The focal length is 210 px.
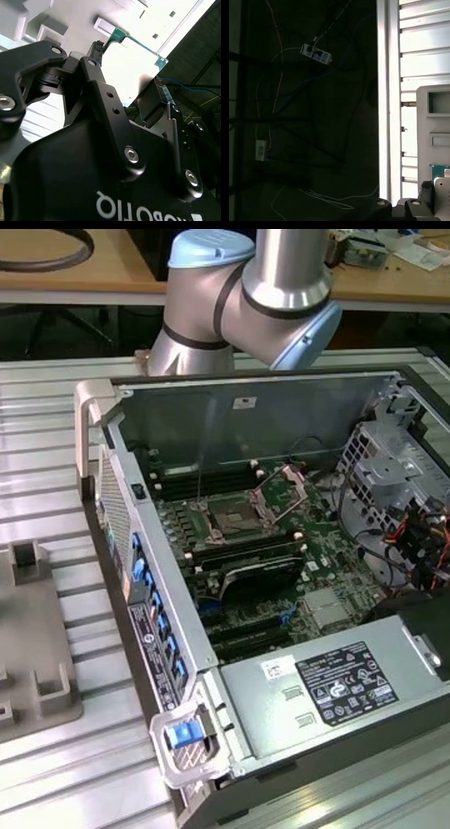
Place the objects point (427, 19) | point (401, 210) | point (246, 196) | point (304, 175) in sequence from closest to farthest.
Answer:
1. point (401, 210)
2. point (427, 19)
3. point (304, 175)
4. point (246, 196)

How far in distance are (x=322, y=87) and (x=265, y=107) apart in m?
0.500

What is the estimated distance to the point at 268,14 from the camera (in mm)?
1499

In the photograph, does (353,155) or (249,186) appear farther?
(249,186)

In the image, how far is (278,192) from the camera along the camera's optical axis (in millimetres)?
1415

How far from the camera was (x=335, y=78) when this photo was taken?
123.4 centimetres

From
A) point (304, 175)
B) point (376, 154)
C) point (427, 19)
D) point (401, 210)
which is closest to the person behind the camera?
point (401, 210)

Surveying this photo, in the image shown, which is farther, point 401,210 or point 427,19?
point 427,19

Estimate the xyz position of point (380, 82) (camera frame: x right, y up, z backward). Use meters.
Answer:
(0.063, 0.044, -0.330)

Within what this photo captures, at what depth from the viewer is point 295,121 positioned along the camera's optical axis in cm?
137.6

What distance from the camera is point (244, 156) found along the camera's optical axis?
5.162 ft

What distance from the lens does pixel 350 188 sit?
1.165 metres

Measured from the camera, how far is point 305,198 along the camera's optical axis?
4.306ft

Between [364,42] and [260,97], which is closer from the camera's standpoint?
[364,42]

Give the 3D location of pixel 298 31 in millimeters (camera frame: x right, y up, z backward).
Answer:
(-263, 516, -1370)

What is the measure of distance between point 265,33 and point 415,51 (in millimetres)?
1435

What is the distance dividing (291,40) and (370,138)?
0.825 m

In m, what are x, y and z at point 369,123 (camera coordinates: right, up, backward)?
(0.160, -0.071, -1.129)

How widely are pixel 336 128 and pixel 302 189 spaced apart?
45.6cm

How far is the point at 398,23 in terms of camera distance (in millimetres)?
325

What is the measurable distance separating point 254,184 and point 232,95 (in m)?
0.663

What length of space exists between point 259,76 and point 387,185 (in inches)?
56.83

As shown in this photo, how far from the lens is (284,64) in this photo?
1431mm
